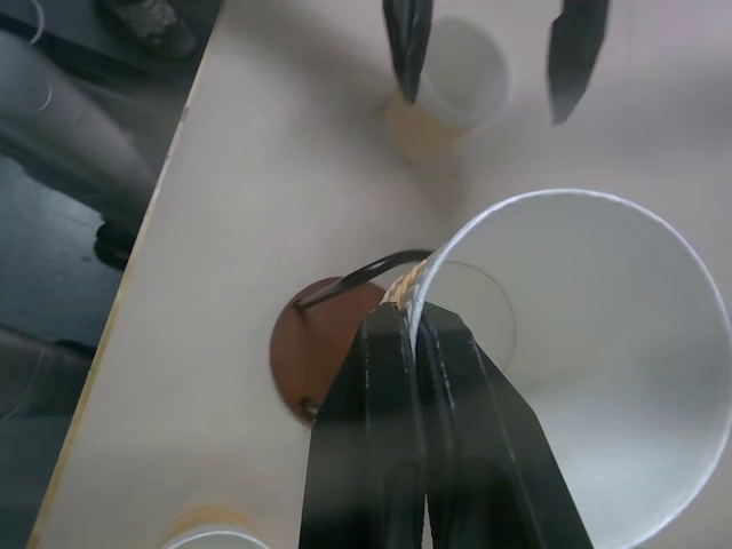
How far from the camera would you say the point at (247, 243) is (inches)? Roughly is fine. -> 12 in.
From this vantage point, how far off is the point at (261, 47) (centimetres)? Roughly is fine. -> 34 cm.
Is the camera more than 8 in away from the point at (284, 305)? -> Yes.
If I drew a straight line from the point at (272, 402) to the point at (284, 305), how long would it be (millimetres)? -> 64 mm.
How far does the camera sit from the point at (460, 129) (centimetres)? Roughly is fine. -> 30 cm.
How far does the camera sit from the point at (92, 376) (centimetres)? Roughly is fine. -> 26 cm.
